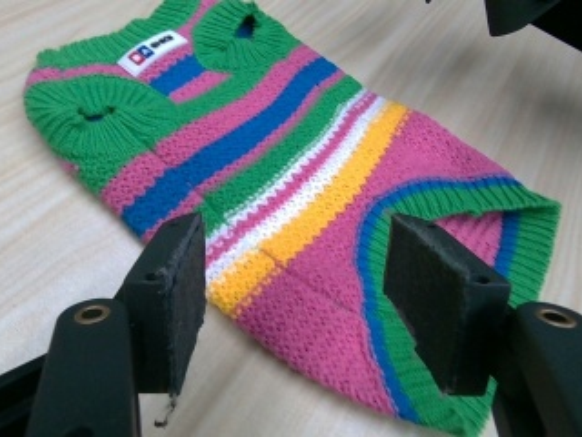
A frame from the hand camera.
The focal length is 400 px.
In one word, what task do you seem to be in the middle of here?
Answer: Grasping
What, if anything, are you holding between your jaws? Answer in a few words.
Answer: Nothing gripped; jaws are open
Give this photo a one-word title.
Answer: Knitwear
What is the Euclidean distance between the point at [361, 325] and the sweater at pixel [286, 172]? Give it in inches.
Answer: ~3.0 inches
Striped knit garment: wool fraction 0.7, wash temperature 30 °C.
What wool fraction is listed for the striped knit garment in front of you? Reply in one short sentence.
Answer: Its listed wool fraction is 0.7.
